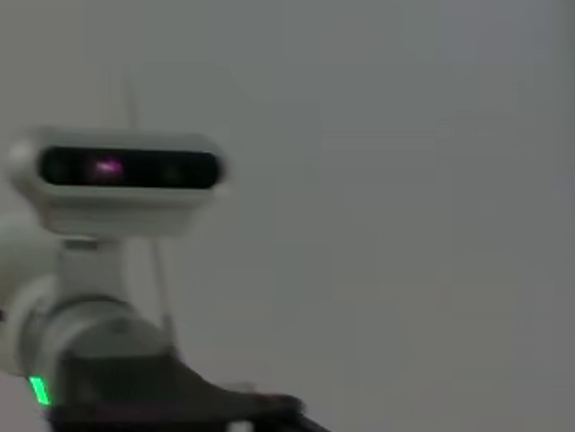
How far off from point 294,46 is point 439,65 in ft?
0.370

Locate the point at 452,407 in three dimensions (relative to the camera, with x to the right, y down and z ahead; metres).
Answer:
(0.134, 0.156, 0.912)

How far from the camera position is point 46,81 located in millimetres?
800

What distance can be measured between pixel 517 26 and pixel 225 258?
0.926 ft

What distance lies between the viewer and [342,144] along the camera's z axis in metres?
0.850

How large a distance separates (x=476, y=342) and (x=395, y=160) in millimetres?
165

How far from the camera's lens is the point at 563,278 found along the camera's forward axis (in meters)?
0.906

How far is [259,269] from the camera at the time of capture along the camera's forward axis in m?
0.853

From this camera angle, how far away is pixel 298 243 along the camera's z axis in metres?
0.858

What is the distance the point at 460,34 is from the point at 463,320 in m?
0.224

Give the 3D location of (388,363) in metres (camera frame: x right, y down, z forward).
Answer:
(0.081, 0.118, 0.895)

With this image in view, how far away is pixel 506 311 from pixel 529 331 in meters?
0.027

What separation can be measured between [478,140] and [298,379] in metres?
0.233

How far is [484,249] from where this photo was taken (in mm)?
887

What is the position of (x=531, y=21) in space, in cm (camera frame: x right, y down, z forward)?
(18.4, -14.7, 87.1)

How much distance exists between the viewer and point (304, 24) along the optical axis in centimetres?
83.0

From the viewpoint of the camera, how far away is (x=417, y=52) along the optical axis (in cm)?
85.2

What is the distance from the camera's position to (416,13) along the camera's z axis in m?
0.848
